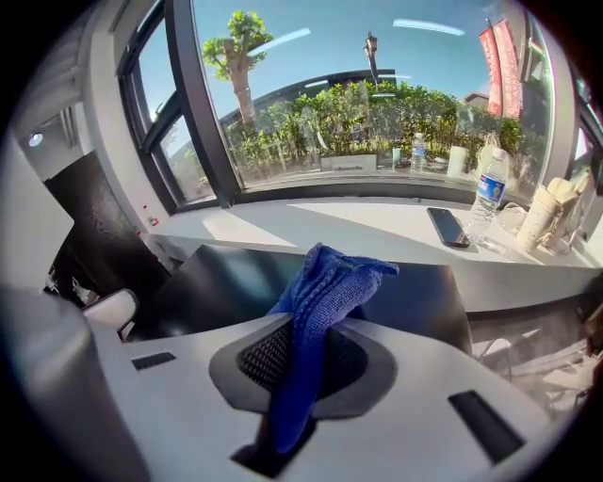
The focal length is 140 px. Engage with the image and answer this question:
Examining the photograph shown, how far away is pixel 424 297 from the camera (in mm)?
113

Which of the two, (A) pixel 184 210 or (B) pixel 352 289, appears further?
(A) pixel 184 210

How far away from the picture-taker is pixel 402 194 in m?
0.45

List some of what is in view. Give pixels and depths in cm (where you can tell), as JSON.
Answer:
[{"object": "white windowsill", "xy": [358, 231], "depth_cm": 36.4}, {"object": "cloth", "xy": [325, 283], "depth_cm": 9.5}, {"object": "phone", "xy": [445, 227]}, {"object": "water bottle", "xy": [490, 193]}]

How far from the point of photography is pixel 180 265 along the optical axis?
1.03 meters

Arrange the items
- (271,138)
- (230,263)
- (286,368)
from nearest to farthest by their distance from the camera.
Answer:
1. (286,368)
2. (230,263)
3. (271,138)

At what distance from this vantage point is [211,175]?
59.6 centimetres

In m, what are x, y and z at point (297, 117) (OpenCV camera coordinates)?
(-0.037, -0.507, 0.460)

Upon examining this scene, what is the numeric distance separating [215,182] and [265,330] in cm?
78.9

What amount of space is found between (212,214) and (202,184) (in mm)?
368

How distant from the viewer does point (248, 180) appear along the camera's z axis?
725mm

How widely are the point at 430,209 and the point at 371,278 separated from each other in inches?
17.77

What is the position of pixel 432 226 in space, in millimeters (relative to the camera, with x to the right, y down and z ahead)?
(346, -48, 315)

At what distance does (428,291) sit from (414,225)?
11.60 inches

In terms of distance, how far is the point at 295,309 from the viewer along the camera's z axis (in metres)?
0.09

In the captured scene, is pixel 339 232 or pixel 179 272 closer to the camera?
pixel 179 272

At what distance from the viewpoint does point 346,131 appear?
0.45 metres

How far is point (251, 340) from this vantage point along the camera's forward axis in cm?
6.1
